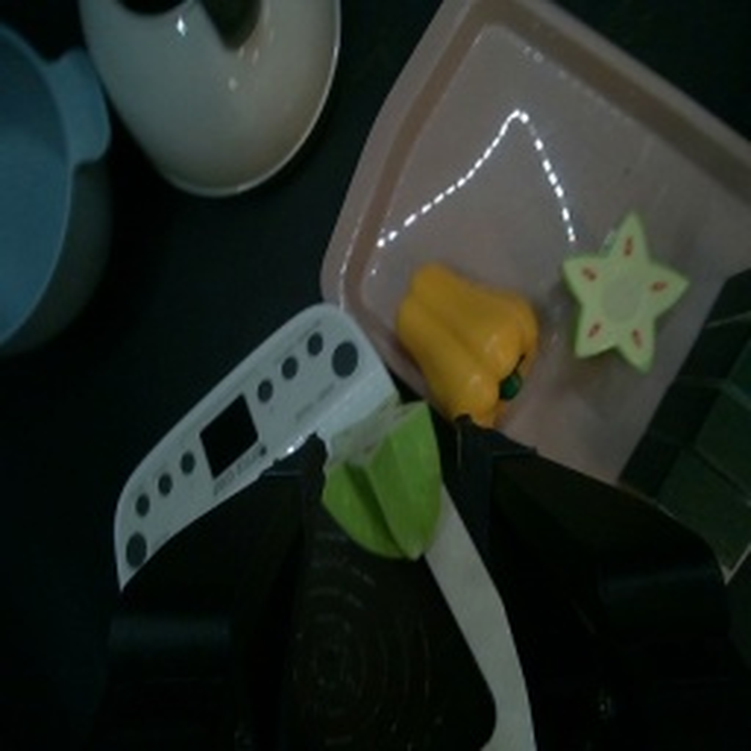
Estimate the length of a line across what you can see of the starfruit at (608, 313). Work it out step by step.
True span ≈ 4.7 cm
Opposite edges: (573, 342), (666, 267)
Span in the image = sqrt((666 - 573)^2 + (342 - 267)^2) = 119 px
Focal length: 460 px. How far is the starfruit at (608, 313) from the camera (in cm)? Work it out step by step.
Distance = focal length * true span / span in the image = 460 * 4.7 / 119 = 18.2 cm
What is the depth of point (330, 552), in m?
0.207
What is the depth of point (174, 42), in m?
0.183
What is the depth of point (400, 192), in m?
0.234
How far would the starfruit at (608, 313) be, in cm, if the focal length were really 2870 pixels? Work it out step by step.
Distance = focal length * true span / span in the image = 2870 * 4.7 / 119 = 113.4 cm
